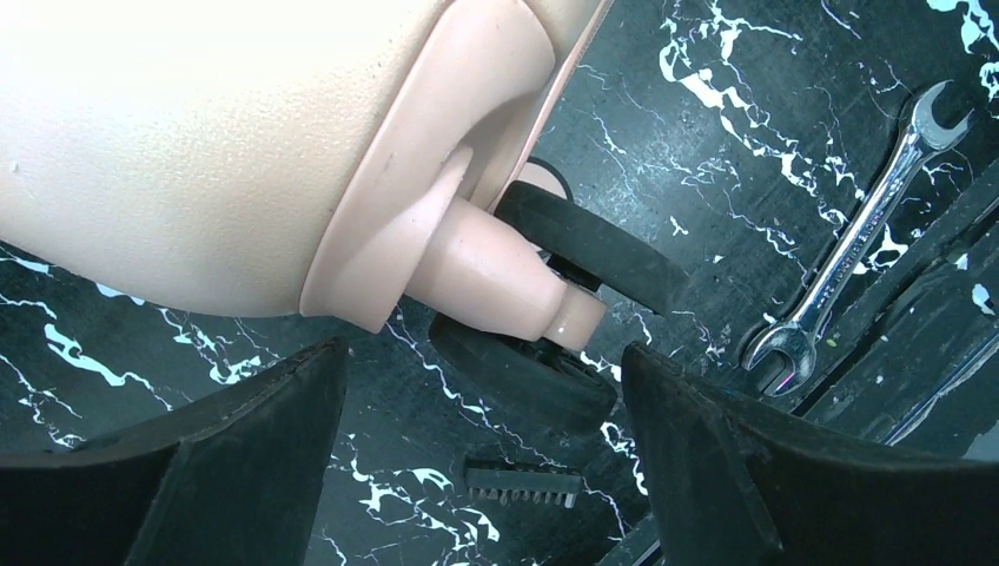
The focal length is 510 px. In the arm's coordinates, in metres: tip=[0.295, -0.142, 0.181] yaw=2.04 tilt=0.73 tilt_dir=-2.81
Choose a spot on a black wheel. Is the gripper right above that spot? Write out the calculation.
Black wheel: pixel (529, 377)
Where the gripper would land: (481, 348)
Gap right in the picture ≈ 0.007 m
Gap up in the picture ≈ 0.003 m
Picture right, in the arm's axes = (cos(yaw), sin(yaw)) = (cos(2.04), sin(2.04)) = (-0.452, 0.892)
Picture up, in the arm's axes = (-sin(yaw), cos(yaw)) = (-0.892, -0.452)
Move = gap right · picture right + gap up · picture up = 0.007 · (-0.452, 0.892) + 0.003 · (-0.892, -0.452) = (-0.006, 0.005) m
Target = tip + move = (0.295, -0.142) + (-0.006, 0.005) = (0.289, -0.137) m
Distance to move = √((-0.006)² + 0.005²) = 0.008 m
Lined up (within 0.02 m)? 0.008 < 0.02, so yes
